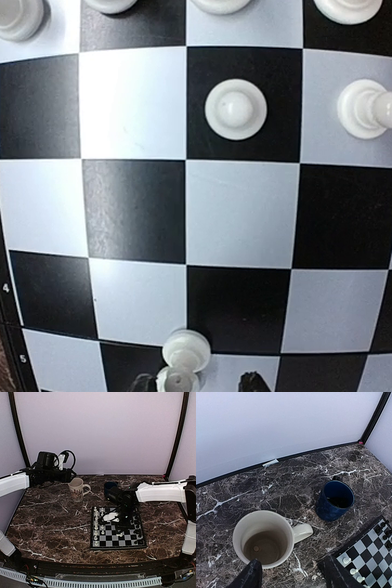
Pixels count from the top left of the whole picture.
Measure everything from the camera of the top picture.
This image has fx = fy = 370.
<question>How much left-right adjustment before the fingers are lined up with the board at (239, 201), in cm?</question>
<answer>right 1.2cm</answer>
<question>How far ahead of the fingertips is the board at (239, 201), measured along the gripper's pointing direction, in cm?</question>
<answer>around 3.2cm</answer>
